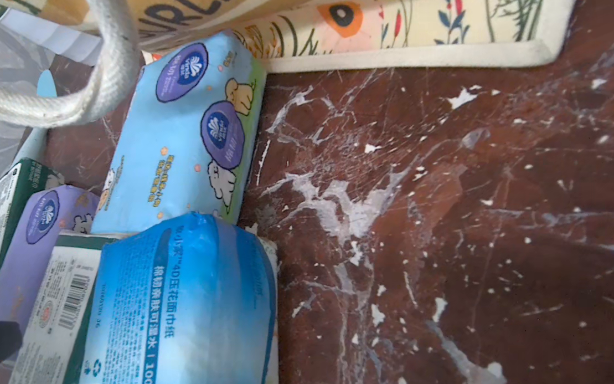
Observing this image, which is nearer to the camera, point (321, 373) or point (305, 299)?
point (321, 373)

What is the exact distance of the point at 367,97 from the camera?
0.236 meters

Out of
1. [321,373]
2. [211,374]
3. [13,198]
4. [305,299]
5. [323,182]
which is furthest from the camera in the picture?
[13,198]

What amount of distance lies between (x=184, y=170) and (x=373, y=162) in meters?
0.109

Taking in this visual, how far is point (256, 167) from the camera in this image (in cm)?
26.6

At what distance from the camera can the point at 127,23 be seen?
0.422 feet

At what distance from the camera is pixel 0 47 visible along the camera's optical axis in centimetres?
65.0

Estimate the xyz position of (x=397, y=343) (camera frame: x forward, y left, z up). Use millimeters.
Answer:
(174, -41, -65)

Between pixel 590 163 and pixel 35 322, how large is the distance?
0.325 metres

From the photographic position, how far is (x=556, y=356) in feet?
0.475

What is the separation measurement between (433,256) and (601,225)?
6.1 cm

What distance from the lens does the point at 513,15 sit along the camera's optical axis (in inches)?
7.87

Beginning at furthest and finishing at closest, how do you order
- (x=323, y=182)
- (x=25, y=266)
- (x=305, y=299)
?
(x=25, y=266), (x=323, y=182), (x=305, y=299)

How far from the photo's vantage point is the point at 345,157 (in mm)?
228

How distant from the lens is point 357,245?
20.2 centimetres

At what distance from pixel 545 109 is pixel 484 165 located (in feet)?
0.108

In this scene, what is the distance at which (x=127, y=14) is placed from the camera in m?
0.127

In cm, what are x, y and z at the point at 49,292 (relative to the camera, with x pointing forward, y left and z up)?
(24.1, 18.2, -6.6)

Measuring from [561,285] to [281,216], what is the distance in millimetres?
142

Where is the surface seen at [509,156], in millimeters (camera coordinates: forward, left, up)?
(181, -90, 14)

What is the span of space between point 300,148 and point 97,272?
0.473 ft

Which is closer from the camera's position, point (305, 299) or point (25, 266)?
point (305, 299)
